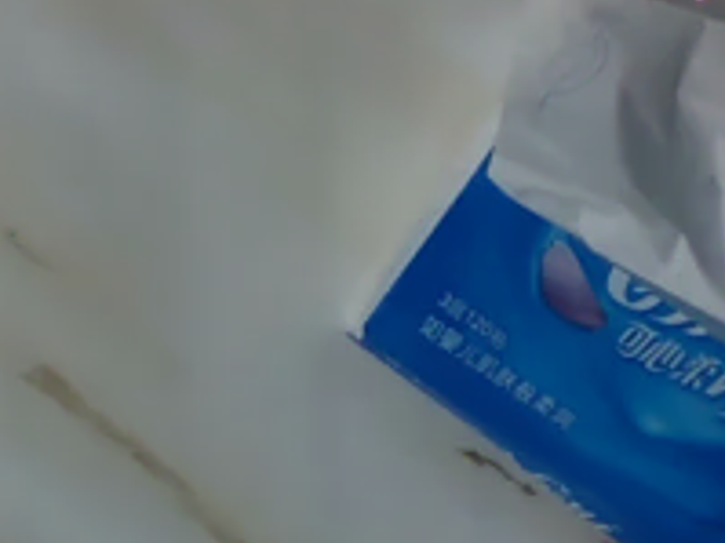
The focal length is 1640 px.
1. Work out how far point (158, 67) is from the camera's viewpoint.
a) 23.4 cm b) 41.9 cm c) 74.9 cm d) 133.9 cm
b
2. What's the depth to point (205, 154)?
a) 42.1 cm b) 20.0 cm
a
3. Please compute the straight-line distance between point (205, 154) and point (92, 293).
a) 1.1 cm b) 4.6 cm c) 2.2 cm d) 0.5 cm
b
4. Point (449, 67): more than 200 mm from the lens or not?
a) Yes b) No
a
